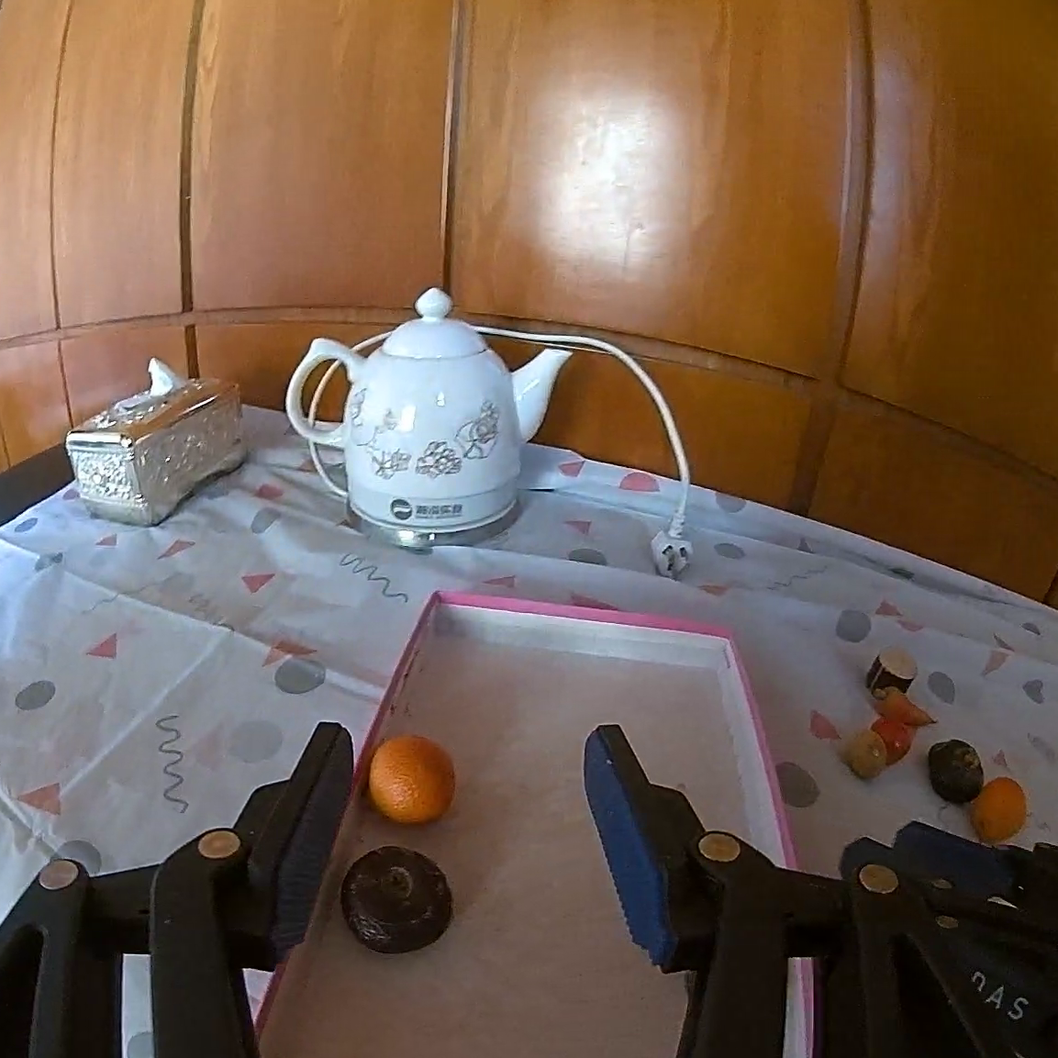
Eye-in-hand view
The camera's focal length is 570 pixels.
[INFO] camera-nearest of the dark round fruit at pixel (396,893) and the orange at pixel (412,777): The dark round fruit.
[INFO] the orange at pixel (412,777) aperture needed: 3.6 cm.
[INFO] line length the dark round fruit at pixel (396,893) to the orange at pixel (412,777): 5.0 cm.
